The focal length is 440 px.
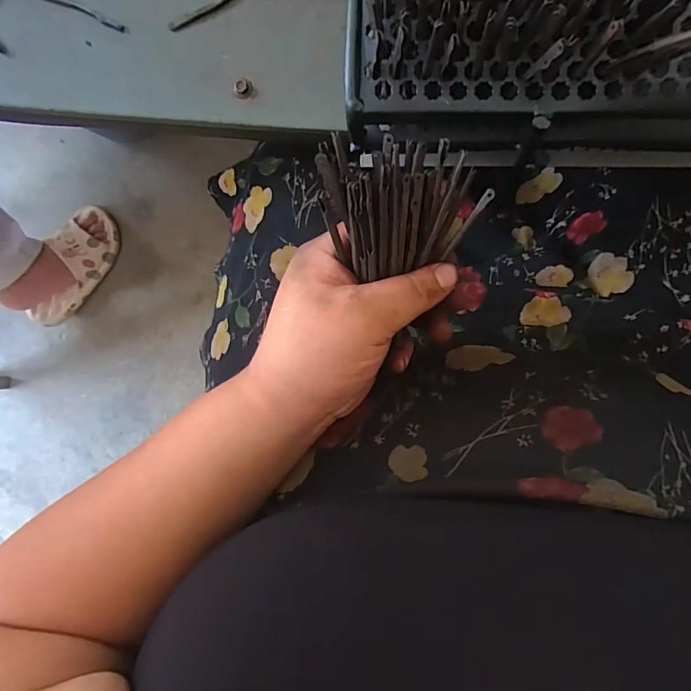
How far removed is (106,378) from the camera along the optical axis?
2.982 feet

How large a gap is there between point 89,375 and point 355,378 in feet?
2.821

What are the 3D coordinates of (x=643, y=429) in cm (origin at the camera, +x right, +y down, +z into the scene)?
(16.3, 4.6, 22.9)

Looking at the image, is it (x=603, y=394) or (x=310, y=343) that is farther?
(x=603, y=394)

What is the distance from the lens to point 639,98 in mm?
196

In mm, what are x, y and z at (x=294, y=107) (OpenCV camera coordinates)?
(-34, -167, 312)

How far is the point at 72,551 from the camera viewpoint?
0.238 m

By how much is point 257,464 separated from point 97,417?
837 mm

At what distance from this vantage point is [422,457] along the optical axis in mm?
238

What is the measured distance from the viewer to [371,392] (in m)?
0.268

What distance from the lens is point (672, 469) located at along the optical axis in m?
0.217

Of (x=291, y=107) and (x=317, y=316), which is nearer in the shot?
(x=317, y=316)

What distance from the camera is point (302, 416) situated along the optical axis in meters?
0.220

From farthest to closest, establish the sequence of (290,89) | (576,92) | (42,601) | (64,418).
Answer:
(64,418), (290,89), (42,601), (576,92)

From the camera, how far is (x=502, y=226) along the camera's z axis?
0.373 metres

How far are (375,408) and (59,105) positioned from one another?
1.052 feet

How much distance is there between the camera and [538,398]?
251 millimetres

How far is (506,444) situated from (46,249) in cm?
85.8

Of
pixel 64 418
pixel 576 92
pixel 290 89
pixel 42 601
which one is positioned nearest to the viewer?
pixel 576 92

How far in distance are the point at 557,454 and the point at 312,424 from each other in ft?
0.427

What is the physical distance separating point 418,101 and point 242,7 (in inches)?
7.30

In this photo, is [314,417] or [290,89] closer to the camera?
[314,417]

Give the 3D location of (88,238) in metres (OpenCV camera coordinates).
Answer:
(-0.474, -0.197, 0.845)
